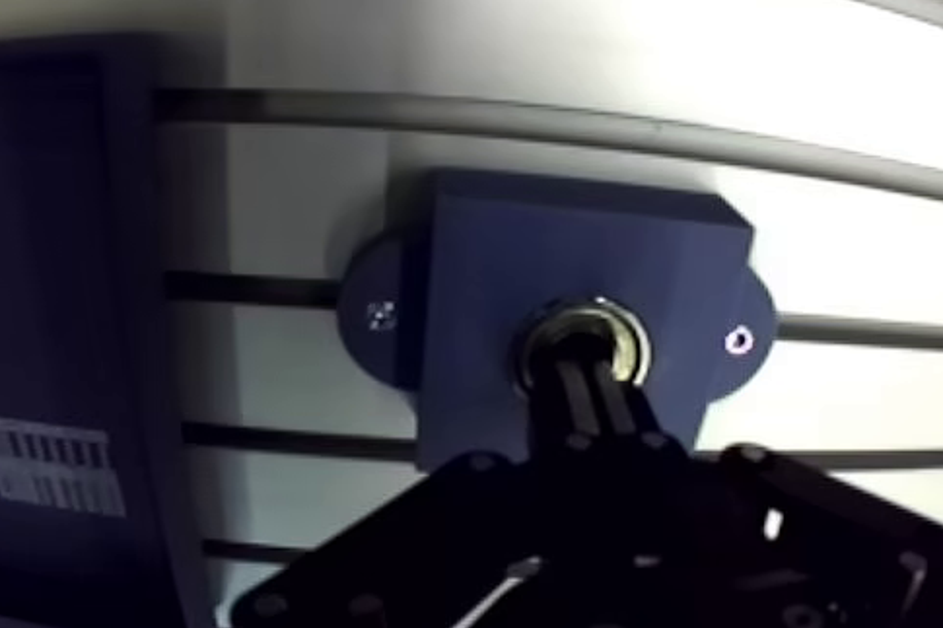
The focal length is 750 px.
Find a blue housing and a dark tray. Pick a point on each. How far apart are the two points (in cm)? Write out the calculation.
Blue housing: pixel (485, 277), depth ≈ 17.1 cm
Dark tray: pixel (0, 296), depth ≈ 18.7 cm
Gap in the image plane ≈ 13.7 cm
Depth gap = 18.7 − 17.1 = 1.6 cm
Distance = √(gap in the image plane² + depth gap²) = √(13.7² + 1.6²) = 13.8 cm
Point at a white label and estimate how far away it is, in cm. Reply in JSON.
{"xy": [53, 469], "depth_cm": 21.6}
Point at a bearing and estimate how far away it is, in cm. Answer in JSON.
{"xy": [601, 317], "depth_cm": 17.2}
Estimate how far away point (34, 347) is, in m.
0.195
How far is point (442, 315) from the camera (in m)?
0.175
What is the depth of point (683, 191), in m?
0.180
